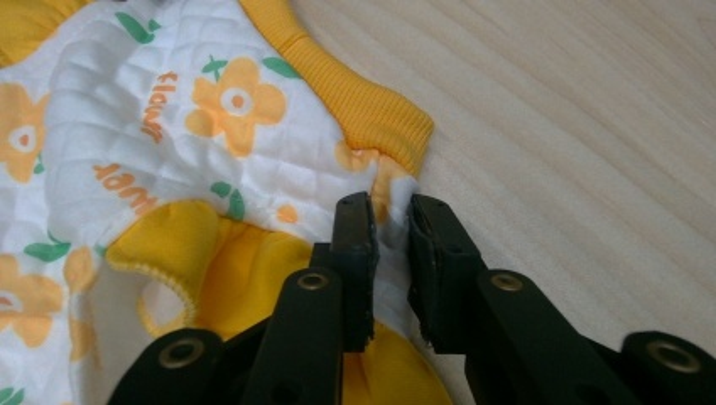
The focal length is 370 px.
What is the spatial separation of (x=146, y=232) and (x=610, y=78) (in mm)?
150

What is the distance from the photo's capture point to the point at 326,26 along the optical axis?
0.452ft

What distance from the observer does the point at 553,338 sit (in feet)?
0.175

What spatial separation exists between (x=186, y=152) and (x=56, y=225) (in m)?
0.031

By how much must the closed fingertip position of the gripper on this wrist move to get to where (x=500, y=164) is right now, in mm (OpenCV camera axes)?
(38, -19, 8)

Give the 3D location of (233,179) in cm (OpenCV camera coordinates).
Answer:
(-3.0, -0.6, 9.0)

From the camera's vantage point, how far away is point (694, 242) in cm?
11.1

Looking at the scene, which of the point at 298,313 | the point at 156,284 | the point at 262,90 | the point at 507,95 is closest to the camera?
the point at 298,313

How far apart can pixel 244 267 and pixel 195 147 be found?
3.2 centimetres

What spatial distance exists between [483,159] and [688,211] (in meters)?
0.064

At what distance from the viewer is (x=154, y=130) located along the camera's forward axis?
0.093 metres

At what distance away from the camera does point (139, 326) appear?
7.9 centimetres

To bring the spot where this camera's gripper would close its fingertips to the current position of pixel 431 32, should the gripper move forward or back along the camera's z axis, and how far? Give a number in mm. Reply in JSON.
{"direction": "forward", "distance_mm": 23}

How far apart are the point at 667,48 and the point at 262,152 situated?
14.5 cm

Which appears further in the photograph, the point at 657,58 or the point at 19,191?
the point at 657,58

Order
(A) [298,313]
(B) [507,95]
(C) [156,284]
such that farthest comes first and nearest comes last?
1. (B) [507,95]
2. (C) [156,284]
3. (A) [298,313]

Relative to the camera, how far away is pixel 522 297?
6.3 cm

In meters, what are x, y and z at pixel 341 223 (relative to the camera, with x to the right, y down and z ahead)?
(-0.003, 0.005, 0.078)

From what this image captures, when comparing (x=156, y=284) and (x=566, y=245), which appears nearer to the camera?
(x=156, y=284)

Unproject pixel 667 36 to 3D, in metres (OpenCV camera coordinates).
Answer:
(0.111, -0.059, 0.130)

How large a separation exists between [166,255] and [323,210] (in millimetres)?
36

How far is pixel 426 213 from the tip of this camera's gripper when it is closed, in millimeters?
29

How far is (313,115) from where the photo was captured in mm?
89

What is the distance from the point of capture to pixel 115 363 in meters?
0.076

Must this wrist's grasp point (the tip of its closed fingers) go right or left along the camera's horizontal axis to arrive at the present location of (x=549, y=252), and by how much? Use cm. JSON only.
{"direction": "right", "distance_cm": 5.0}

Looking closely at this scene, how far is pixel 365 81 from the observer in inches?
3.80

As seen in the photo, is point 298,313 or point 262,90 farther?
point 262,90
